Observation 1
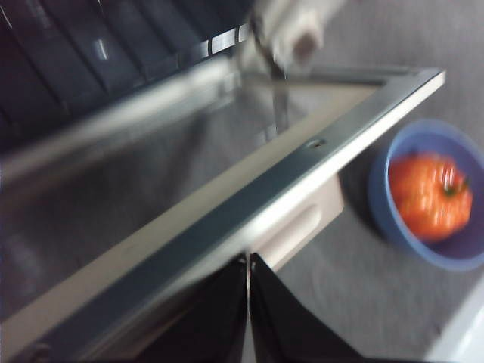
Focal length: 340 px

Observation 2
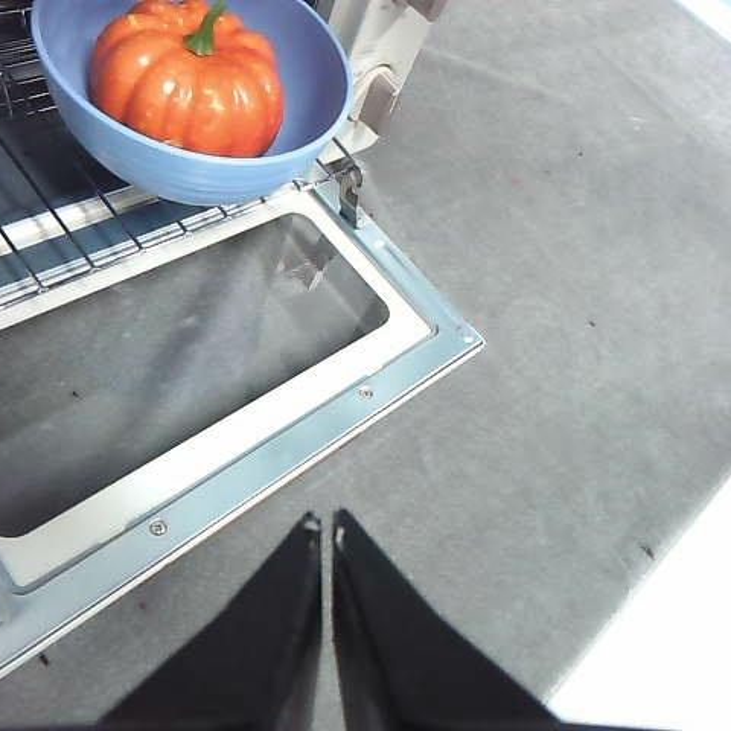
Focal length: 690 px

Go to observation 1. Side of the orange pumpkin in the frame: right.
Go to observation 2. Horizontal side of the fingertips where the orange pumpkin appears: left
